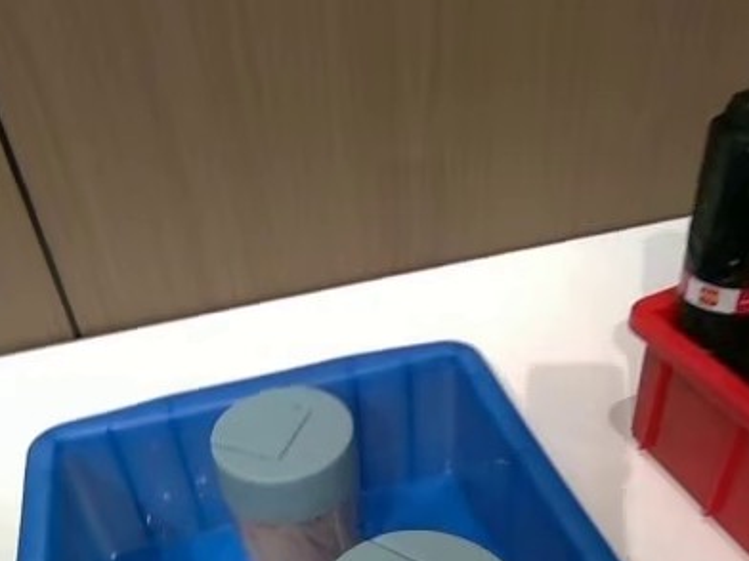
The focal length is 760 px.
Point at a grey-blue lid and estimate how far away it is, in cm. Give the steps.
Location: (281, 443)
Endpoints: (215, 463), (354, 447)
Size in pixels = √((354 - 215)² + (463 - 447)²) = 140 px
True size ≈ 4.5 cm
Distance from the camera = focal length × true size / size in pixels = 760 × 4.5 / 140 = 24.4 cm
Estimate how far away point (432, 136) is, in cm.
45.6
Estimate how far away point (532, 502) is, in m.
0.257
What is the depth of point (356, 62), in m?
0.417
